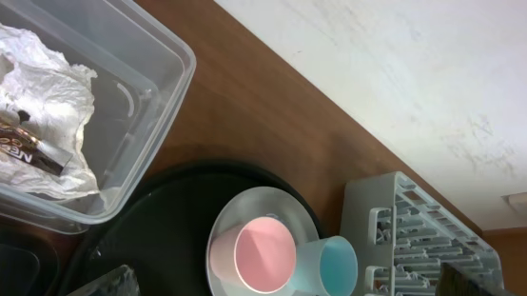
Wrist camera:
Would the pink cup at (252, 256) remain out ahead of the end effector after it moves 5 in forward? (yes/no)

yes

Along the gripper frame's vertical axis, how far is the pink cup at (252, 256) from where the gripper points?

Go 0.155 m down.

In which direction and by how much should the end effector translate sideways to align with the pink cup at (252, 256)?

My estimate is 0.039 m to the left.

